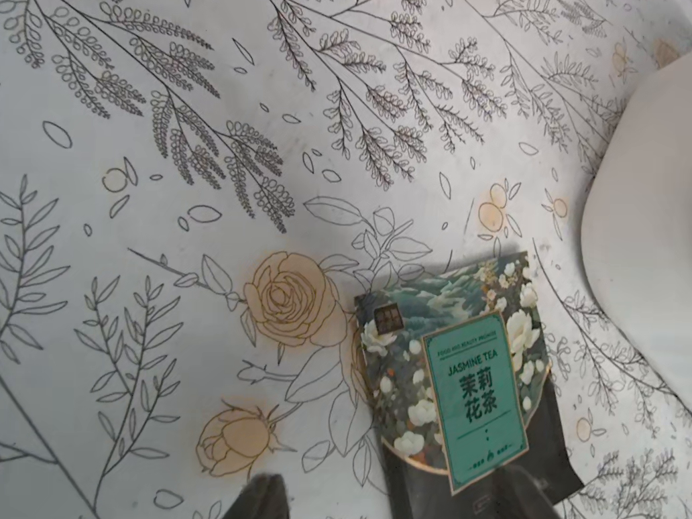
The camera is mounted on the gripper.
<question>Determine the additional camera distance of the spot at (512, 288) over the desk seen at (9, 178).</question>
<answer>~5.6 cm.</answer>
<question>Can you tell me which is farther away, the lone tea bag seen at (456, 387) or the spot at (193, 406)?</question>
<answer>The lone tea bag seen at (456, 387).</answer>
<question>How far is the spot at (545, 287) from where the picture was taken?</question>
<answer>~18.7 cm.</answer>
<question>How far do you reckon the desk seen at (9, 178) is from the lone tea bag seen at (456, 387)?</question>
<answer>~13.9 cm.</answer>
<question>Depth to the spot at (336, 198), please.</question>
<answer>~15.1 cm.</answer>
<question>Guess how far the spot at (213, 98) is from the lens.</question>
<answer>~13.8 cm.</answer>
